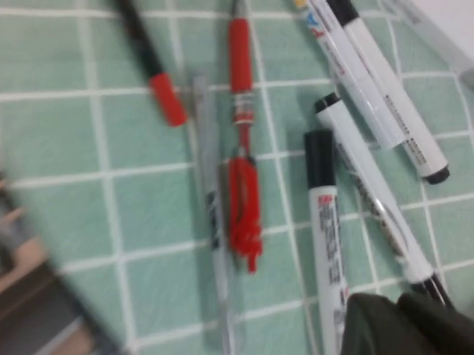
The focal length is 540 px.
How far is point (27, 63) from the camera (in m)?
0.262
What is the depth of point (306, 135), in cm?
30.8
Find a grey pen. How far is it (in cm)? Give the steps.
Position in the image: (208, 133)
Opposite edges: (200, 73), (231, 353)
Size in pixels = sqrt((231 - 200)^2 + (353 - 73)^2) = 282 px
True size: about 14.7 cm
Depth = focal length * true size / size in pixels = 540 * 14.7 / 282 = 28.1 cm
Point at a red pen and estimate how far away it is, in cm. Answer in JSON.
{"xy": [243, 177], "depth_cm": 28.6}
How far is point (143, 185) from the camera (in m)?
0.274
